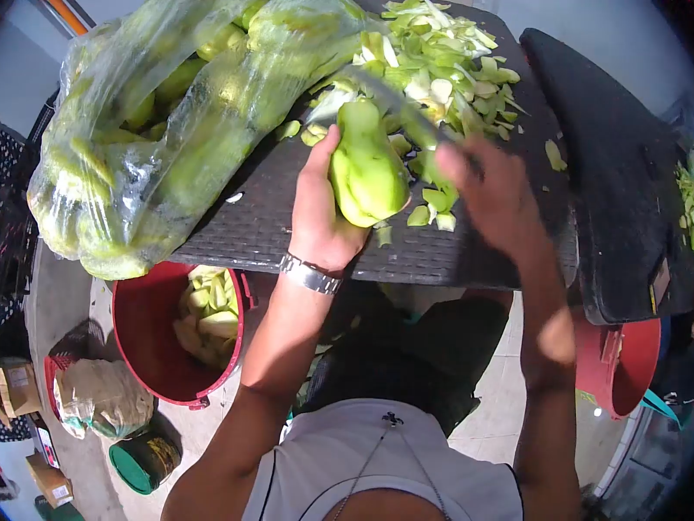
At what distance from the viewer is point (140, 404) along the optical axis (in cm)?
78.8

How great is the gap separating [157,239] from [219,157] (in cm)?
12.7

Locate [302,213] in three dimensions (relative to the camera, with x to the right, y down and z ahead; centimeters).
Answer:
(-4.1, -4.4, 24.4)

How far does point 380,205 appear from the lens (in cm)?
23.8

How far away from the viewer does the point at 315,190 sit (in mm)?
242

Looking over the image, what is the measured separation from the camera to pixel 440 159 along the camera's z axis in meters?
0.204

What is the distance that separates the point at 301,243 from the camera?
250 millimetres

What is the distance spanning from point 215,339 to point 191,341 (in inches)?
3.77

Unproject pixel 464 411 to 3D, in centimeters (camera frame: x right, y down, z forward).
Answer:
(25.5, 31.9, 46.5)

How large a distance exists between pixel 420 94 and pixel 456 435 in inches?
45.65

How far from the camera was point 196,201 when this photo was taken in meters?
0.290

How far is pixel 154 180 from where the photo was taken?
213 mm

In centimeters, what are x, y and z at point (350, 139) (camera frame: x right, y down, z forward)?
(0.5, -11.9, 24.6)

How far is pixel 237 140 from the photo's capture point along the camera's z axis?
29.0 centimetres

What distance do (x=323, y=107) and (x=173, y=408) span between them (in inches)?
51.63

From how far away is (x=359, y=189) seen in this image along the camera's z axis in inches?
9.40

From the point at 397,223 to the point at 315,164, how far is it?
0.497 feet
